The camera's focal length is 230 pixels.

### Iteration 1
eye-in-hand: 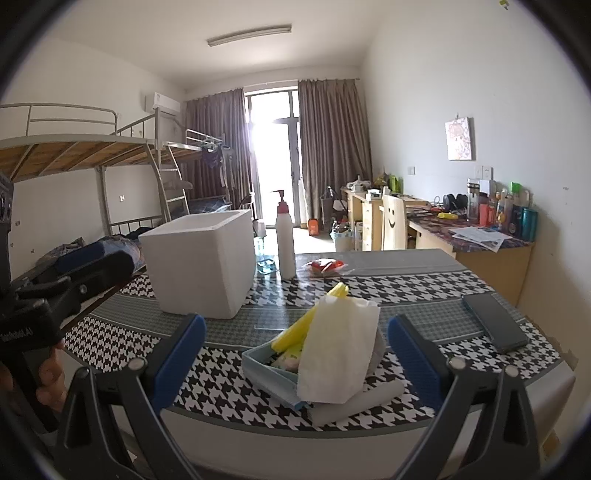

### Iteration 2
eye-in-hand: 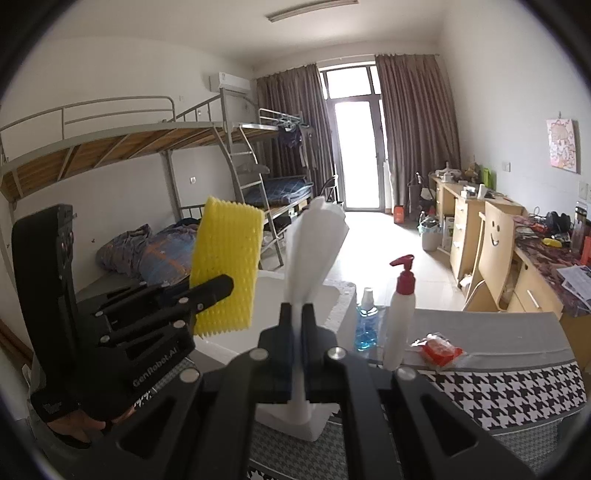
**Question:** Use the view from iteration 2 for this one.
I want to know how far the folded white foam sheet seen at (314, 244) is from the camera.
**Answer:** About 0.12 m from the camera.


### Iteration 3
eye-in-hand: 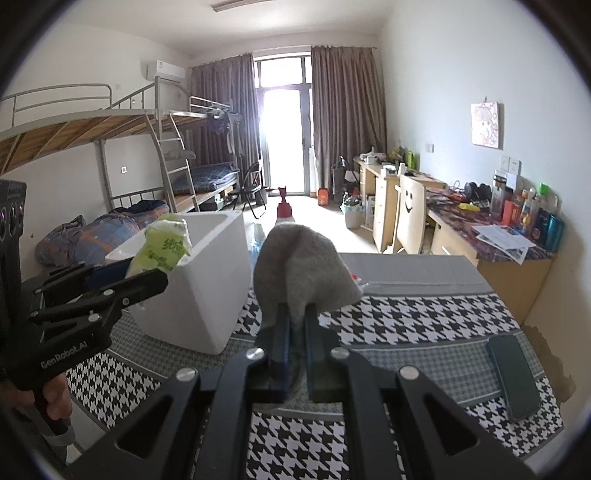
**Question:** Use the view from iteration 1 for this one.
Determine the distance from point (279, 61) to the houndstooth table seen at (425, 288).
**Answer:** Straight line: 4.17 m.

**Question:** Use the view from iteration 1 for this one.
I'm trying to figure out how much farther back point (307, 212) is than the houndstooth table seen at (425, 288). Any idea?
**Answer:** About 3.49 m.

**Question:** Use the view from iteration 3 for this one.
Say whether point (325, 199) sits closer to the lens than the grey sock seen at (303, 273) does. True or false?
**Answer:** False.

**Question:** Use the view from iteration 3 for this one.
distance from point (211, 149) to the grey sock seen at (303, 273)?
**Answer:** It's about 4.19 m.

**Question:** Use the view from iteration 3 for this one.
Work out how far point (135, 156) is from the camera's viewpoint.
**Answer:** Roughly 2.26 m from the viewpoint.

